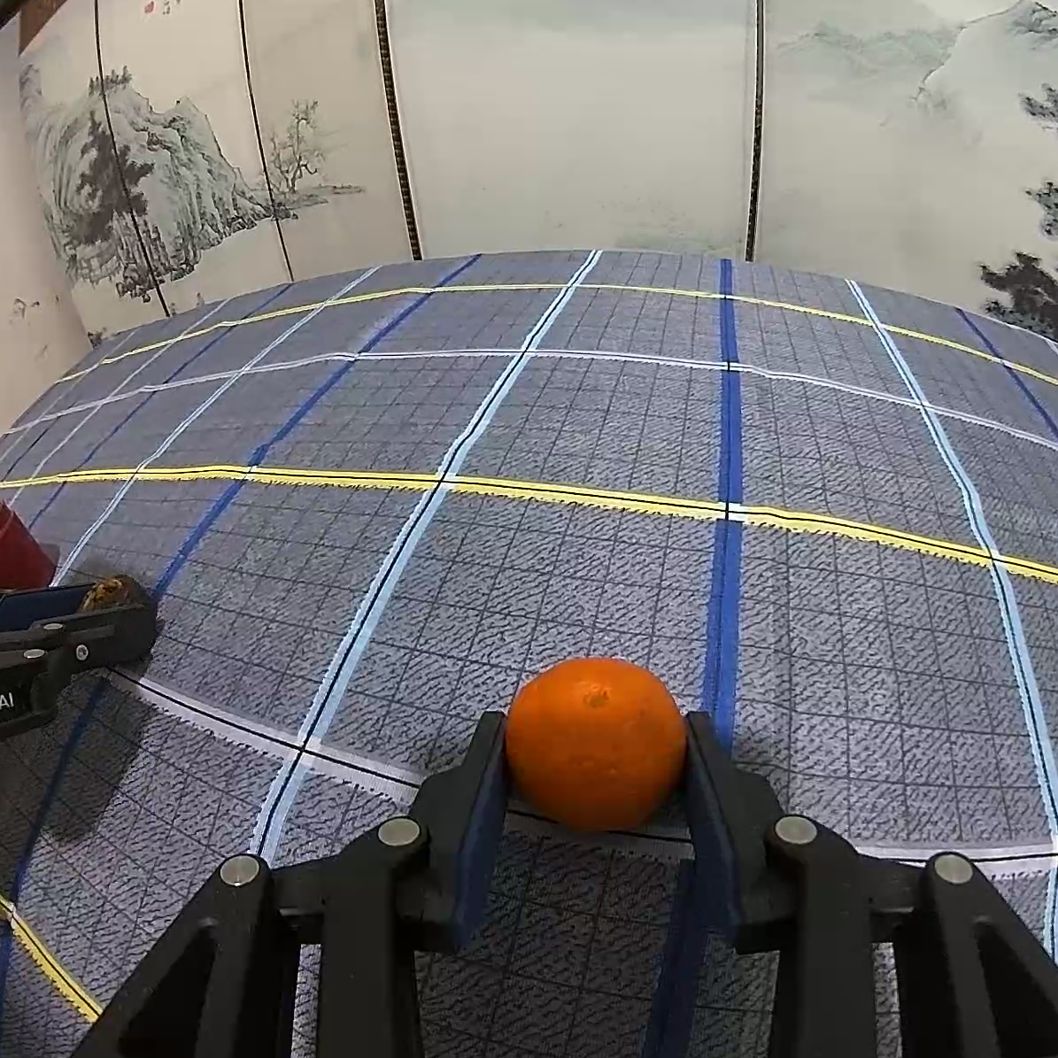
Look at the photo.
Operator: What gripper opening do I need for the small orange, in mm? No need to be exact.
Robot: 35
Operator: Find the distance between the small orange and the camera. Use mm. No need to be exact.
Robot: 98
